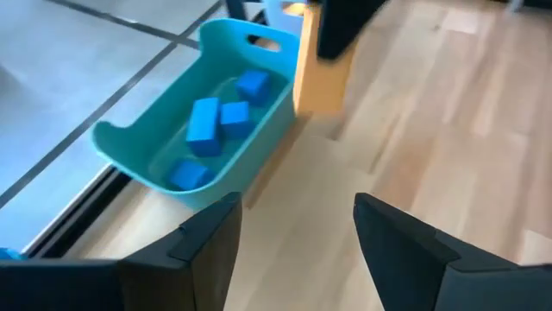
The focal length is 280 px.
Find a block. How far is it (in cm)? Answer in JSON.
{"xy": [202, 136], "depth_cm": 28.8}
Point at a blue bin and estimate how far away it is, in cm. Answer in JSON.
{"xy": [144, 147], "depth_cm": 30.3}
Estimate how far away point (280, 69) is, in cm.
32.7
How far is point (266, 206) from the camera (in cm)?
27.4
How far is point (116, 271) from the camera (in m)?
0.035
